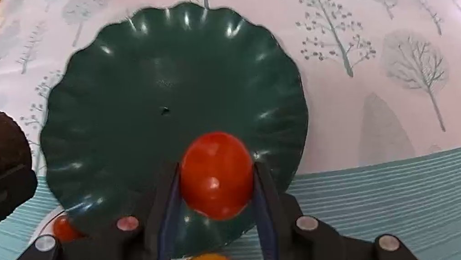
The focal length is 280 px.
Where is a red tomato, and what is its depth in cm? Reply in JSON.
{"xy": [217, 181], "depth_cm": 10.1}
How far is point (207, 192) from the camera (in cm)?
10.1
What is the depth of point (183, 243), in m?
0.178
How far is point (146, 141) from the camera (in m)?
0.235
